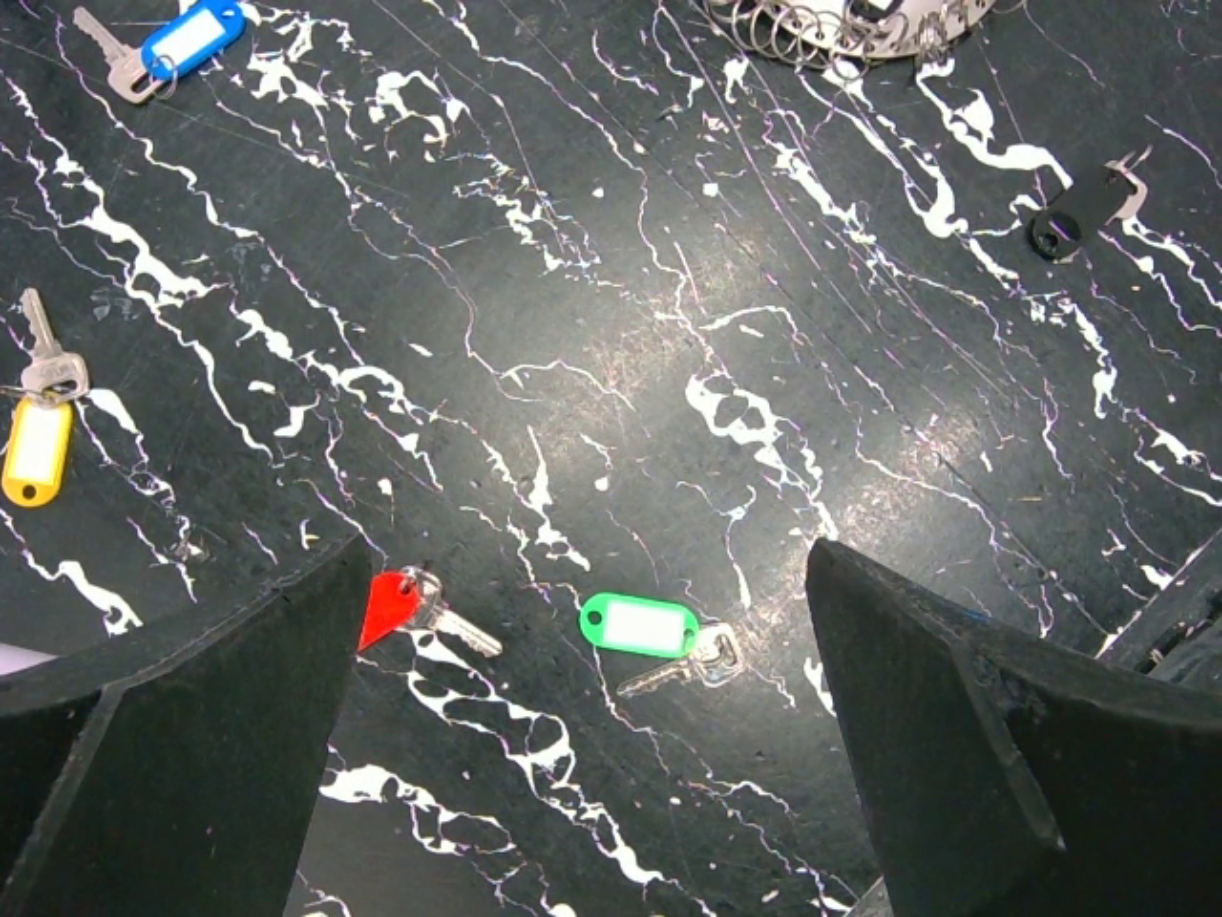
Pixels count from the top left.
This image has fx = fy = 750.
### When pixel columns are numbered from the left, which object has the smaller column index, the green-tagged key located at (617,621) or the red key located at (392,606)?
The red key

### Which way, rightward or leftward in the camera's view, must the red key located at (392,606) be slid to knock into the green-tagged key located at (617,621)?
Rightward

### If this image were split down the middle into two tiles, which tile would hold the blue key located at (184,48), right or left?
Left

